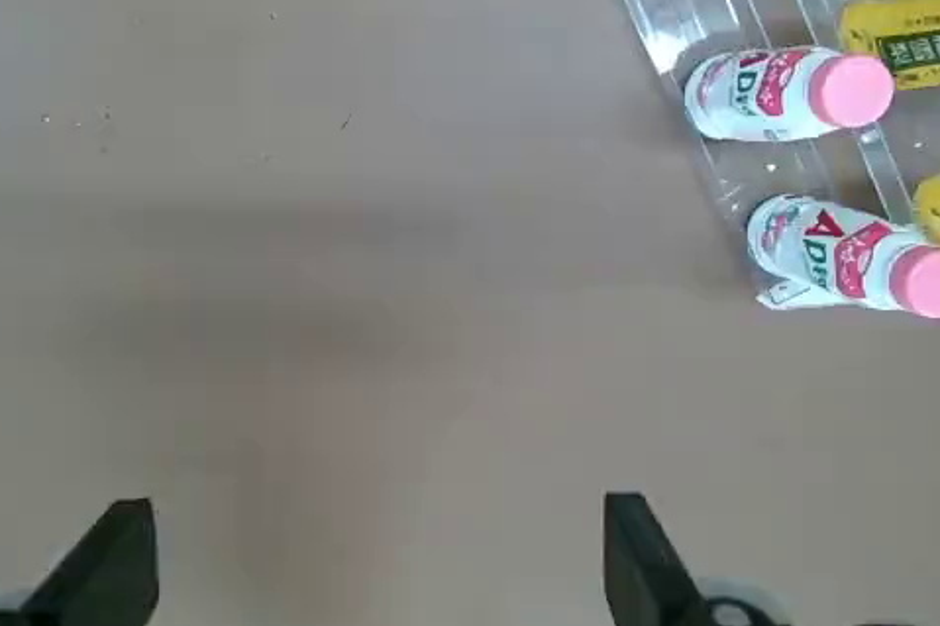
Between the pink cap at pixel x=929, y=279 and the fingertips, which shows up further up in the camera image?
the pink cap at pixel x=929, y=279
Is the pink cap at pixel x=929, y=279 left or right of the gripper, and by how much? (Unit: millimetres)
right by 289 millimetres
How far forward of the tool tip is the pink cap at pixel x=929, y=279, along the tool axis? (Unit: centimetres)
27.2 centimetres
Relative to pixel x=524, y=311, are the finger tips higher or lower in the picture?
lower
